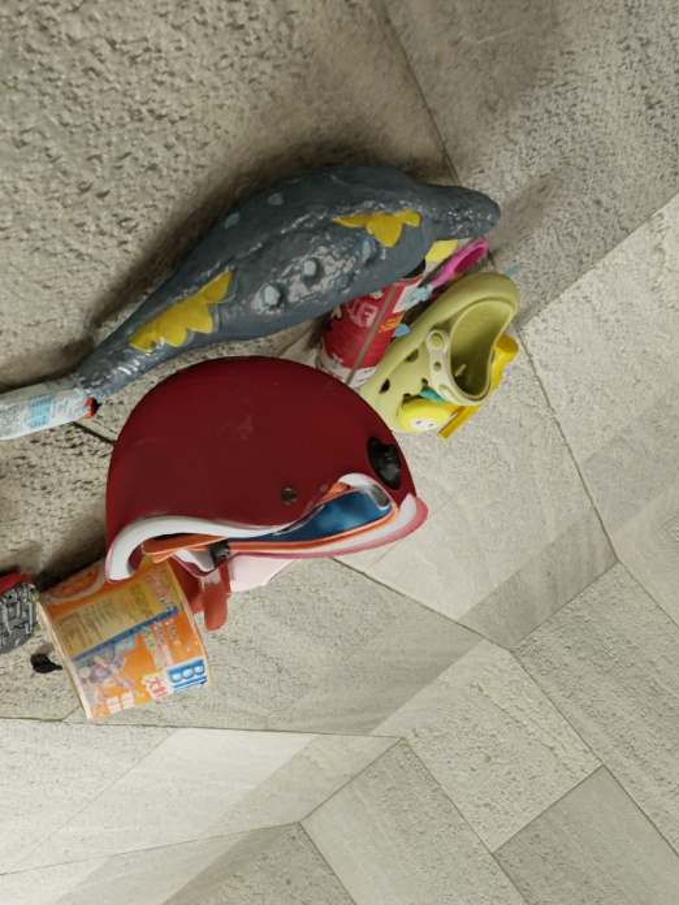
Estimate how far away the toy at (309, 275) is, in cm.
81.4
